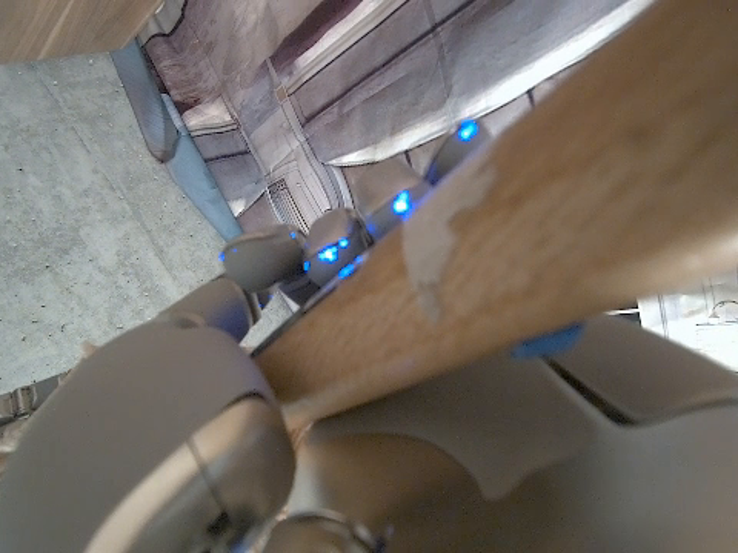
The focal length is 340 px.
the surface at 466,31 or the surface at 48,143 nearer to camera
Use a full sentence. Of the surface at 466,31 and the surface at 48,143, the camera is closer to the surface at 466,31.
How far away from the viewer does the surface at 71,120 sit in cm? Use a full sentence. The distance between the lens and the surface at 71,120 is 67.0 cm.
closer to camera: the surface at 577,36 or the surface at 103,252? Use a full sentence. In this photo, of the surface at 577,36 and the surface at 103,252, the one closer to the camera is the surface at 577,36.
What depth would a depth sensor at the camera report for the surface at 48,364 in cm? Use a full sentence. In camera coordinates, the surface at 48,364 has a depth of 59.0 cm.
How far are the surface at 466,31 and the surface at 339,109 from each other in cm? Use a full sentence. The surface at 466,31 and the surface at 339,109 are 23.9 cm apart.
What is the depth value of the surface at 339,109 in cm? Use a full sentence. The estimated depth of the surface at 339,109 from the camera is 61.2 cm.
